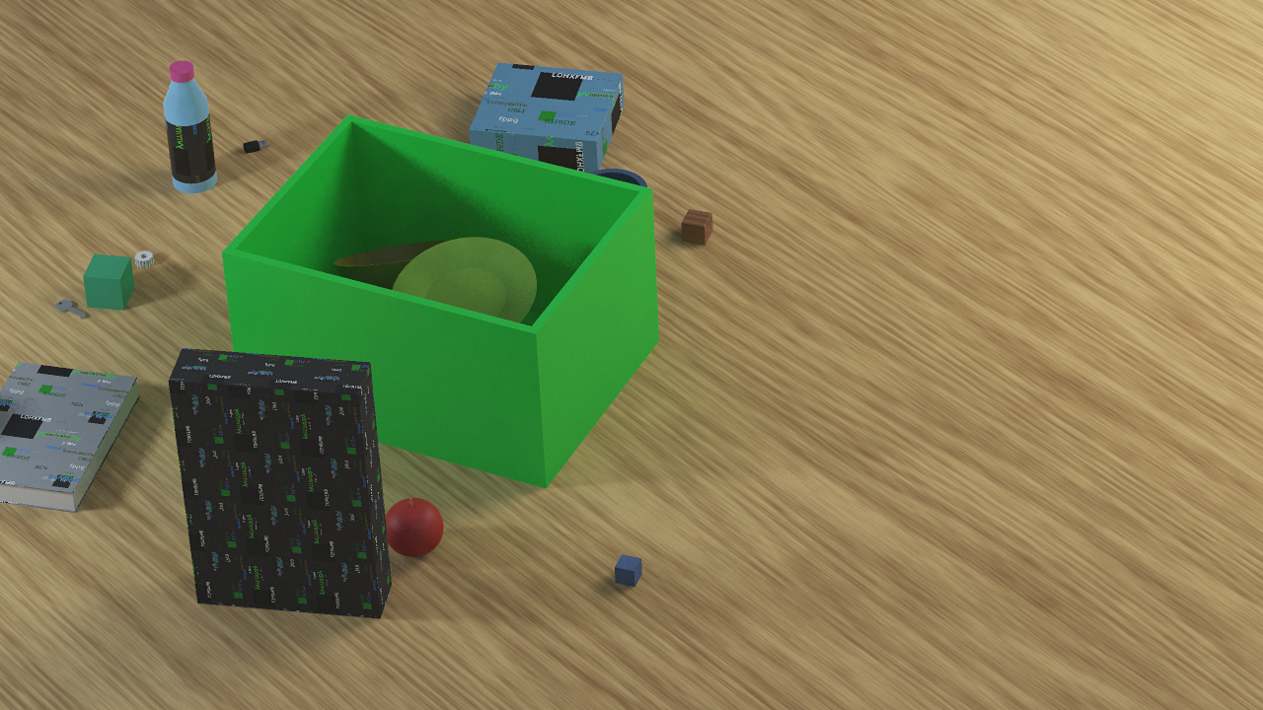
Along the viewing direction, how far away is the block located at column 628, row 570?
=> 4.80 m.
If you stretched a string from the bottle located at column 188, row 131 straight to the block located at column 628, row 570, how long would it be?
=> 0.95 m.
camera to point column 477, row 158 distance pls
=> 5.11 m.
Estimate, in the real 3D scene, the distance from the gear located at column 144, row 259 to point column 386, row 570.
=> 0.71 m.
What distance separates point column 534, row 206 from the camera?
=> 5.12 m.
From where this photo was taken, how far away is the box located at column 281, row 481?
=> 4.69 m.
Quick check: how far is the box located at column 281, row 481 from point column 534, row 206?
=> 0.59 m.
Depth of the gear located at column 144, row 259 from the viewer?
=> 5.32 m.
